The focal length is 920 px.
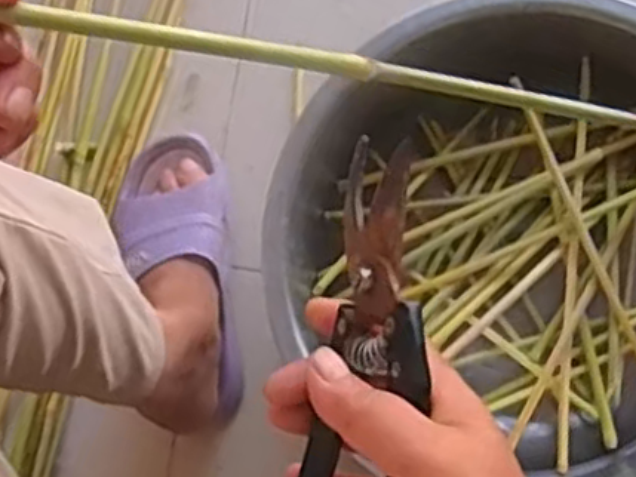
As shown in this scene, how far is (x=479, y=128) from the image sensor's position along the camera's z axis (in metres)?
0.766

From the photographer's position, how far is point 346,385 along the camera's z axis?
323mm

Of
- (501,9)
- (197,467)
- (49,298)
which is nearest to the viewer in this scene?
(49,298)

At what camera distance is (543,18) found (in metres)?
0.688

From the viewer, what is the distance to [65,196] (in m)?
0.624

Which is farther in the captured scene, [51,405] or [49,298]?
[51,405]

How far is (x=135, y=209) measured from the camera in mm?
797

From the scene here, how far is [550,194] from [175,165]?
32.0 centimetres

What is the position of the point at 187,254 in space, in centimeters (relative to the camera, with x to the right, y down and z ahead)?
(-10.2, 1.2, 74.7)

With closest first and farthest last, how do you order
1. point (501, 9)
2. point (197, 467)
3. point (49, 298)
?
point (49, 298) → point (501, 9) → point (197, 467)

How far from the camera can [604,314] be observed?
28.19 inches

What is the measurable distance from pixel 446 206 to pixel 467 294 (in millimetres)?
76

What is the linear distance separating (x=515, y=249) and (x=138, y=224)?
314 millimetres

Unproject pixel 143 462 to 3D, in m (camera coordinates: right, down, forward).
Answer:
(-0.145, 0.189, 0.791)

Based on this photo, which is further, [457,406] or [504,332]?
[504,332]

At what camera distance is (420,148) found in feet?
2.522

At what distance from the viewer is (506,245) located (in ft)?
2.440

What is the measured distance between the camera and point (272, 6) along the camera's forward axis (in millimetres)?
854

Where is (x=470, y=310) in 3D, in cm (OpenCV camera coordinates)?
(12.2, 5.7, 72.4)

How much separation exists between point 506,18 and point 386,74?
1.166ft

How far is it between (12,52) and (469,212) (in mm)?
500

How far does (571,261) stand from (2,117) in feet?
1.684
